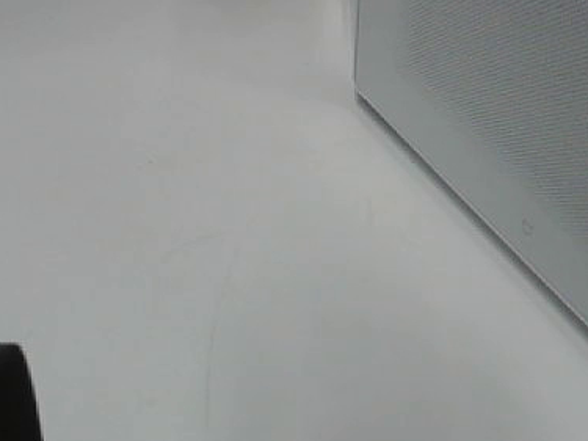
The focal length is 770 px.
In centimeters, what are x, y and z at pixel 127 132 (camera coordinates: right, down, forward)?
(-10.9, -5.8, 52.0)

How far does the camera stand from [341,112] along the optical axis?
0.530 meters

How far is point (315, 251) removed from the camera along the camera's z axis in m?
0.450

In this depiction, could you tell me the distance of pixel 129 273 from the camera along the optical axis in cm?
44.2

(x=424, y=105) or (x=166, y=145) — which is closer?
(x=424, y=105)

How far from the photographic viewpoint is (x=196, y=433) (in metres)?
0.378

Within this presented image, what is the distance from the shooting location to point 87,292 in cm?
43.4

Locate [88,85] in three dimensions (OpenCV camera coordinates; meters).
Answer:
(-0.142, -0.094, 0.552)

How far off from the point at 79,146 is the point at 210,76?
107 millimetres

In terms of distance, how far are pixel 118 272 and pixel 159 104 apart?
145 mm

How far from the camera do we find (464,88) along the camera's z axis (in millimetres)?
418

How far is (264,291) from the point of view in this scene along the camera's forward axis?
0.432 m

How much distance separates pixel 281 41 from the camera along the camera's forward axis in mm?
584

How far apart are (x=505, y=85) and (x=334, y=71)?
0.194 m

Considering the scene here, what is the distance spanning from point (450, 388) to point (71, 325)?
20.2 centimetres

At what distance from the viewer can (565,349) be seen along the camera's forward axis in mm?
403

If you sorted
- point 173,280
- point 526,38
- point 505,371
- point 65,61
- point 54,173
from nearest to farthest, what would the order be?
point 526,38 < point 505,371 < point 173,280 < point 54,173 < point 65,61

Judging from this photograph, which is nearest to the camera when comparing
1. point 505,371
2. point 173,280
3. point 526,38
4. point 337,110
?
point 526,38

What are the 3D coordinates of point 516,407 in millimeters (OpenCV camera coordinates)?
(112, 94, 382)

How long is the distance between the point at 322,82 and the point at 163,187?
14.3 cm

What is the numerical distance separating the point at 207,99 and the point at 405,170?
0.148m

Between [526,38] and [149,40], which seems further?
[149,40]

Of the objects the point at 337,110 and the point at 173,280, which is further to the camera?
the point at 337,110
